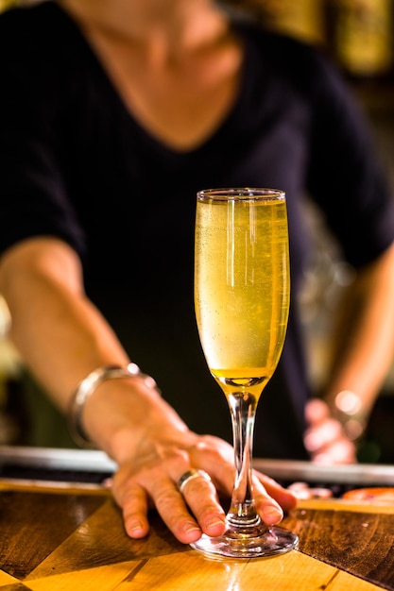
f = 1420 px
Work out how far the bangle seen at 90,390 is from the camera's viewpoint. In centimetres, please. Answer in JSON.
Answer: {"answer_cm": 93.8}
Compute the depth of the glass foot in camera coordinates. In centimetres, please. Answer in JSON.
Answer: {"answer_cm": 79.1}
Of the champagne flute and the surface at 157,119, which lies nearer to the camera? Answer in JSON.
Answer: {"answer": "champagne flute"}
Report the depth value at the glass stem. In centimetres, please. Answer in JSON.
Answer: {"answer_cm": 79.8}
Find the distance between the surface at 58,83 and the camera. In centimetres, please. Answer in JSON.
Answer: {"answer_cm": 121.0}
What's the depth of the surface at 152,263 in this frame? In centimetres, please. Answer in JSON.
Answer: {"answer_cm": 125.1}
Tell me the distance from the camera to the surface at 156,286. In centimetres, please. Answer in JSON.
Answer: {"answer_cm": 126.1}
